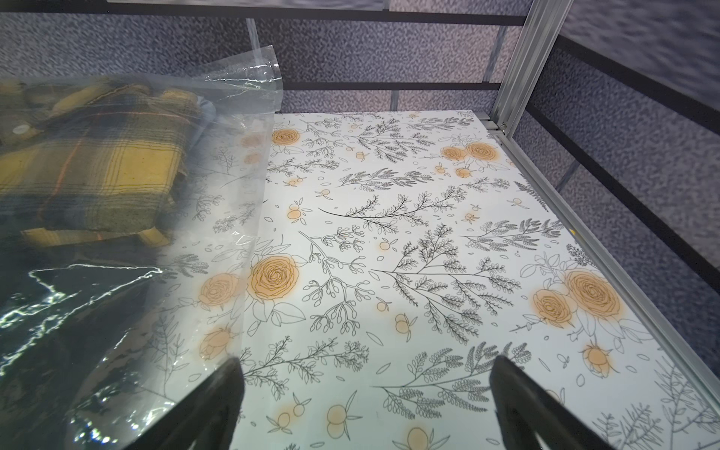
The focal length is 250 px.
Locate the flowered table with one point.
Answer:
(428,233)

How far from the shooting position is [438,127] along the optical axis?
0.373m

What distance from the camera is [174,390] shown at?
152mm

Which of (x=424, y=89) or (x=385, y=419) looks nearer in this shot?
(x=385, y=419)

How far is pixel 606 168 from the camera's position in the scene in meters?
0.302

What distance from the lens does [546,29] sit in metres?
0.359

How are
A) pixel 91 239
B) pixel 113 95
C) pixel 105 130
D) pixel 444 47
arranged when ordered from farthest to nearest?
pixel 444 47 → pixel 113 95 → pixel 105 130 → pixel 91 239

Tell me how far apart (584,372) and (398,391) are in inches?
4.97

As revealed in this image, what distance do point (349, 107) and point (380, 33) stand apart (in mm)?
107

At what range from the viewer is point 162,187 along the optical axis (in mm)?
209

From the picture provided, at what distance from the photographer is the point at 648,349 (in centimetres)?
17.9

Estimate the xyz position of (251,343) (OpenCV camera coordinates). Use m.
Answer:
(-0.076, 0.074, 0.171)

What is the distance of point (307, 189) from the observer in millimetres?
274

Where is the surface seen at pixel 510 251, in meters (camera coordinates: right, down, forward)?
(0.135, 0.021, 0.231)

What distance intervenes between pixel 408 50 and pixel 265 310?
1.277ft

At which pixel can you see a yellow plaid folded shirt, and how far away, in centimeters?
(98, 163), 20.5 centimeters

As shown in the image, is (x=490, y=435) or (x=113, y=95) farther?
(x=113, y=95)

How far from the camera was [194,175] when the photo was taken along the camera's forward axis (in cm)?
27.7

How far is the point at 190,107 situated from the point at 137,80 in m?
0.077
